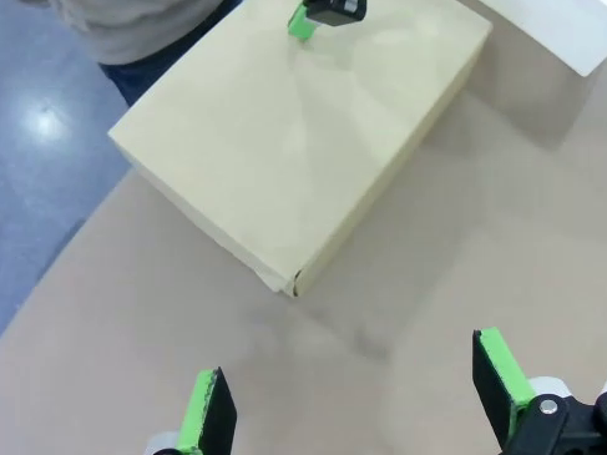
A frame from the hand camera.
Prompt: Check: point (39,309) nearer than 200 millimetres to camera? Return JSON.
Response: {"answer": false}

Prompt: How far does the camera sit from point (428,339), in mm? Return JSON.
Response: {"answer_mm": 451}

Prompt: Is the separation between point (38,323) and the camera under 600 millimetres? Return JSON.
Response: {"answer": true}

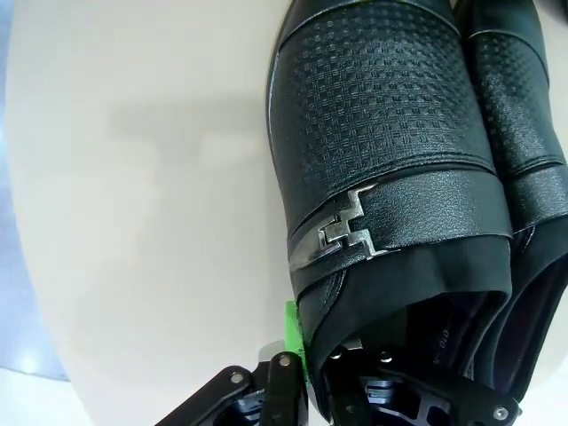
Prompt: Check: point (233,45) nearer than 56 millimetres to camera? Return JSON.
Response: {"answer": false}

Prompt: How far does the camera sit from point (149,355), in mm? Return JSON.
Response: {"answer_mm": 188}

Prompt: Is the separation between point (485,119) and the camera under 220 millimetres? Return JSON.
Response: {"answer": true}

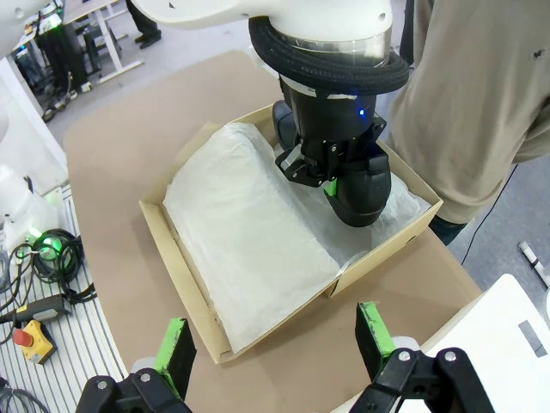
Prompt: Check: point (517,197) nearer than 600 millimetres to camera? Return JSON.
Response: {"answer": false}

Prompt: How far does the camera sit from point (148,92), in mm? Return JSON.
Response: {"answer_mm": 847}

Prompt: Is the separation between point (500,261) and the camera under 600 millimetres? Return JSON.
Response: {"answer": false}

